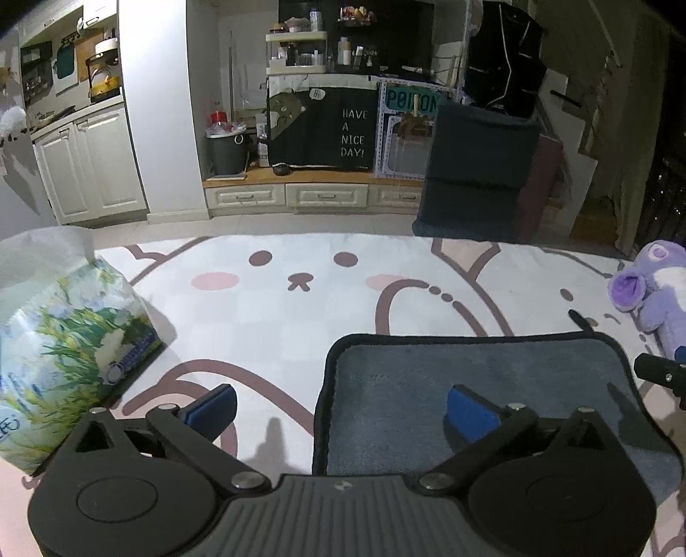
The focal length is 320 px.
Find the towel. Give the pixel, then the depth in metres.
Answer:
[476, 377], 0.219 metres

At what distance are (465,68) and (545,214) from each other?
3.896ft

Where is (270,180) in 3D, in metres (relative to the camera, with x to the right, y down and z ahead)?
(-0.412, -0.767, 1.698)

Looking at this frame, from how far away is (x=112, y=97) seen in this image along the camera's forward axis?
3.891 feet

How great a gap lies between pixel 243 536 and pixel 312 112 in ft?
6.115

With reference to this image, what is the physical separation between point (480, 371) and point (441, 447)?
7.3 cm

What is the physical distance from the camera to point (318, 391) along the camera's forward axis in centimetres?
21.7

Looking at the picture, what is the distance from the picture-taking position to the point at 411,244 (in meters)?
0.349

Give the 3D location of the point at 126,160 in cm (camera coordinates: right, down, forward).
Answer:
(-134.0, -95.5, 148.7)

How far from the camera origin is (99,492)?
0.044 metres

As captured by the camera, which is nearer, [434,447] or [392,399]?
[434,447]

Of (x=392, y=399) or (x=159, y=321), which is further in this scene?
(x=159, y=321)

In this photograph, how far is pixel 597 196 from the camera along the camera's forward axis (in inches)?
79.92

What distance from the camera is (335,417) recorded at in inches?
7.53

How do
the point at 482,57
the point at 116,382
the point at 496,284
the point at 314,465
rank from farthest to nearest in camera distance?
the point at 482,57
the point at 496,284
the point at 116,382
the point at 314,465

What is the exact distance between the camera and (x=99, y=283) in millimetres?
183

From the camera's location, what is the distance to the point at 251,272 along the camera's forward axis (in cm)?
30.3

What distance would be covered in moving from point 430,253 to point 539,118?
184.2 centimetres
